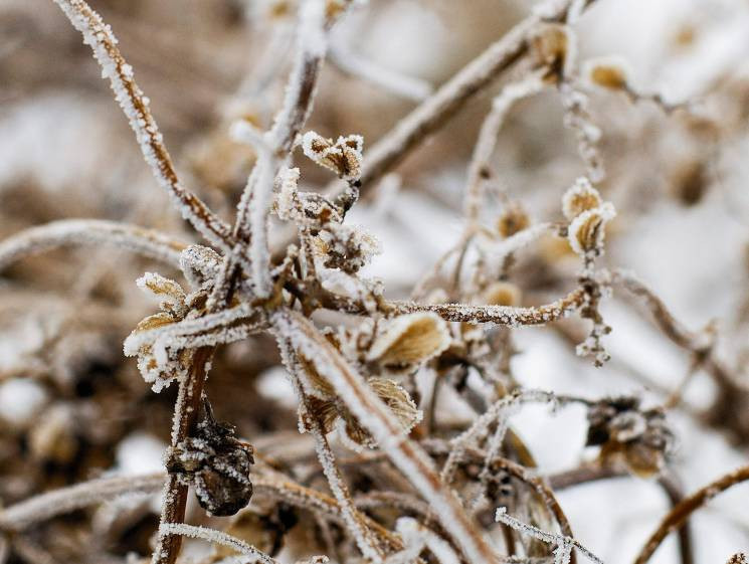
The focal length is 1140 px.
The papery seed husk seen at [410, 340] — real length? Use a full sentence.
Answer: Physically, the papery seed husk seen at [410, 340] is about 1.0cm in length.
Compute the depth of the dried plant stem seen at [386, 431] in camera coordinates. Use a full sentence.
Answer: Seen from the camera, the dried plant stem seen at [386, 431] lies at a depth of 13.0cm.
For my lab report, what is the width of the dried plant stem seen at [386, 431]? Use a full sentence.
Answer: The physical width of the dried plant stem seen at [386, 431] comes out to 0.3cm.
Could you tell me the width of the papery seed husk seen at [410, 340]? Use a full sentence.
Answer: In reality, the papery seed husk seen at [410, 340] is 0.6cm wide.
What gripper opening do I need for the dried seed pod seen at [215, 466]? Use a full sentence.
Answer: The real-world width of the dried seed pod seen at [215, 466] is close to 1.0cm.
Where along the depth axis is the frost-covered branch seen at [329, 460], counting from the camera? Use a full sentence.
Answer: The frost-covered branch seen at [329, 460] is at a depth of 14.6cm.
